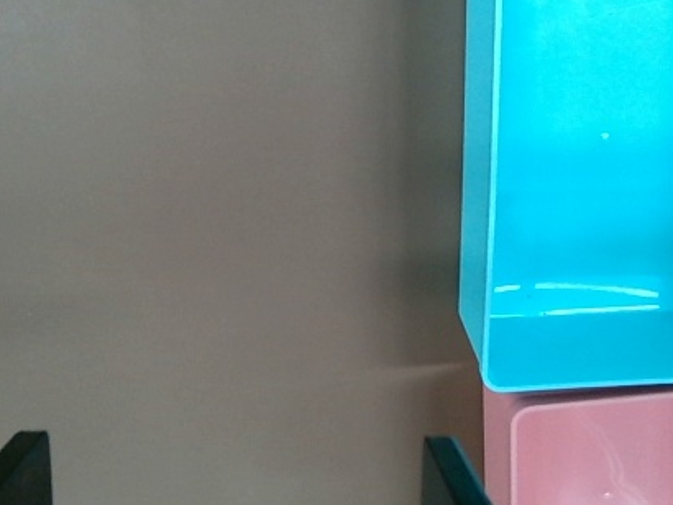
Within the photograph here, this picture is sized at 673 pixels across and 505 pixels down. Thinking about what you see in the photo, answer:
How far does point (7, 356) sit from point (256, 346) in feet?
0.688

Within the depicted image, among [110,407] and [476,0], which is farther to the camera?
[110,407]

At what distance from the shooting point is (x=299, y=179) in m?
0.493

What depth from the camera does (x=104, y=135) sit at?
0.469 m

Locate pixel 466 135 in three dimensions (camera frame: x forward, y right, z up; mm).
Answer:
(484, 98, 89)

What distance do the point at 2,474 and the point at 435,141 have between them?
417 mm

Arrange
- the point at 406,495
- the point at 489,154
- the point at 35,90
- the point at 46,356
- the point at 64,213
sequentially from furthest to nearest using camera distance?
the point at 406,495 > the point at 46,356 > the point at 64,213 > the point at 35,90 > the point at 489,154

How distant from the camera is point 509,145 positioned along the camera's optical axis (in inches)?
19.76

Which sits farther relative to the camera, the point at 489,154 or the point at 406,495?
the point at 406,495

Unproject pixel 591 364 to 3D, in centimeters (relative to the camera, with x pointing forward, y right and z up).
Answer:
(47.7, 18.3, -8.0)

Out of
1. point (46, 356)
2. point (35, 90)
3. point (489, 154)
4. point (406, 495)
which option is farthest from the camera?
point (406, 495)

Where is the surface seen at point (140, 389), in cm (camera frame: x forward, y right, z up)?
(53.4, -16.7, -11.6)

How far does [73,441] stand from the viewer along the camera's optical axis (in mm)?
543

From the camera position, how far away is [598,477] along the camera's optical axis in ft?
1.970

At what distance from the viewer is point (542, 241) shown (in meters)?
0.529

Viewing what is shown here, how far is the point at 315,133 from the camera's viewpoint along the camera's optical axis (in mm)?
484

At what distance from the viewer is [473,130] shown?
45.6 cm

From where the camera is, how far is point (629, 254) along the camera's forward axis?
0.537m

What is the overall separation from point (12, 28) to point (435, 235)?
359 mm

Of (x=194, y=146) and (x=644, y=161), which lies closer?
(x=194, y=146)

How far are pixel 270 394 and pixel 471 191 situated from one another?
0.785 feet

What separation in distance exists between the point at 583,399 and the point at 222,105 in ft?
1.106

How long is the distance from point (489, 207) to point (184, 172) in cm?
22.8
